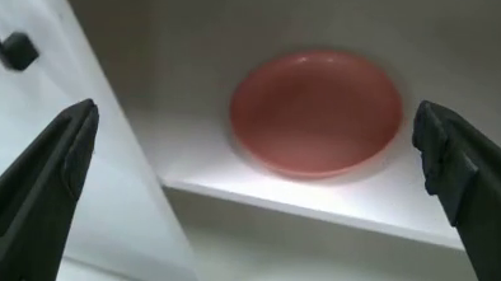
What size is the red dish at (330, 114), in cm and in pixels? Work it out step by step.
Actual span ≈ 16.7 cm
Edges: (230, 114), (402, 114)
Span in pixels = 402 - 230 = 172 px
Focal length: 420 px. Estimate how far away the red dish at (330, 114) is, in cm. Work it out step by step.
Depth = focal length × actual span / span in pixels = 420 × 16.7 / 172 = 40.8 cm
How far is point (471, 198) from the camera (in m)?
0.10
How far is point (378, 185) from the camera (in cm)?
37.1
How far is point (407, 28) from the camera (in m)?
0.48
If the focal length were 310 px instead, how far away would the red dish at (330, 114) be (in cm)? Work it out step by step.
Depth = focal length × actual span / span in pixels = 310 × 16.7 / 172 = 30.1 cm
